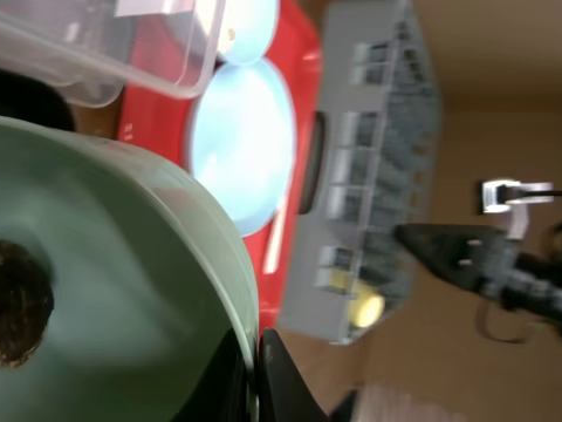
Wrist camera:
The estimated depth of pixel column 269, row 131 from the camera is 450 millimeters.
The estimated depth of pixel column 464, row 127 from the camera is 992 millimeters.
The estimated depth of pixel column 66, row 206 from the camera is 130 millimeters.
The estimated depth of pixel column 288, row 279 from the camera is 550 millimeters.
